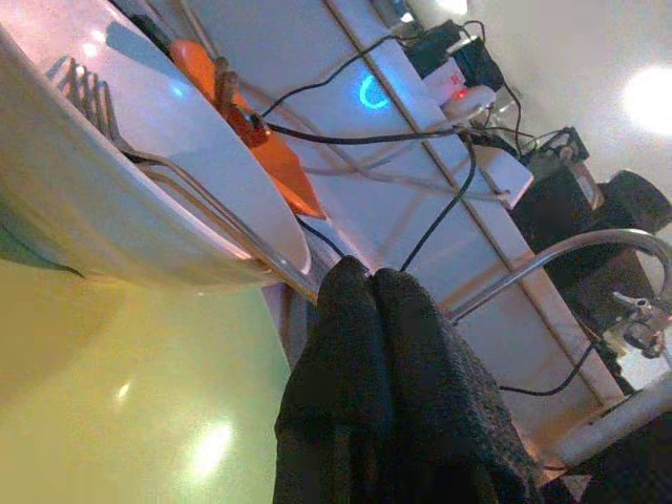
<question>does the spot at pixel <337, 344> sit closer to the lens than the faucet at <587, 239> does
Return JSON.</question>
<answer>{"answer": true}</answer>
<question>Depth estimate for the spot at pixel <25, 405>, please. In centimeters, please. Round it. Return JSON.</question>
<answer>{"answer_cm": 11}</answer>
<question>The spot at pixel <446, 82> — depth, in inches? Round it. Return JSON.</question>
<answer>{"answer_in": 22}</answer>
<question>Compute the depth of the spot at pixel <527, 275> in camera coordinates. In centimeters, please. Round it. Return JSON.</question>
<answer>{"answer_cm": 58}</answer>
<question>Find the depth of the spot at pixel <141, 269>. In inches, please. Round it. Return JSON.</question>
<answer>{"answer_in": 5}</answer>
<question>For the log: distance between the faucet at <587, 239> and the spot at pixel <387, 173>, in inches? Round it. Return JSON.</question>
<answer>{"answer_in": 11}</answer>
